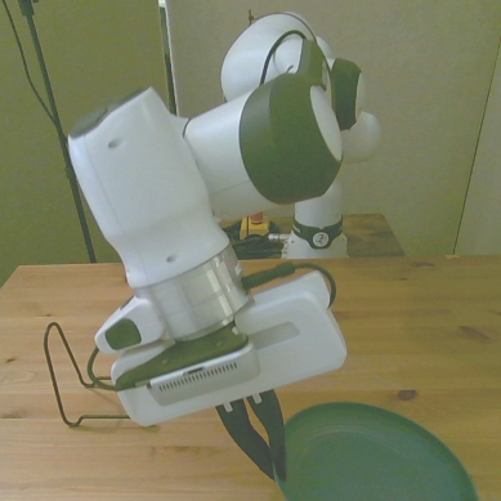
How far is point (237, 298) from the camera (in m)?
0.392
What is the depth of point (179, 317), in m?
0.379
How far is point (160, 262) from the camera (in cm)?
36.7
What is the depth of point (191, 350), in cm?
42.1
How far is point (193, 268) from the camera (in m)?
0.375
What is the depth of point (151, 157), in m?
0.347
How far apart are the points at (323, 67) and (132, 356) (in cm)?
32.4
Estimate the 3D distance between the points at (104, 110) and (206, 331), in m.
0.177
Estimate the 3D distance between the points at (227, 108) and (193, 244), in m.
0.120
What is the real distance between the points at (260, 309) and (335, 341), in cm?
6.4
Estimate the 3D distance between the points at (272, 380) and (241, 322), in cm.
5.8
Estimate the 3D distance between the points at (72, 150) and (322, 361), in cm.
24.7
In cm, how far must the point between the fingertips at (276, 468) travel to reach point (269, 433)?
4.9
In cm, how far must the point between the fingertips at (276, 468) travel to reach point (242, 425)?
6.2
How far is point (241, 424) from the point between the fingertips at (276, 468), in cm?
6.4
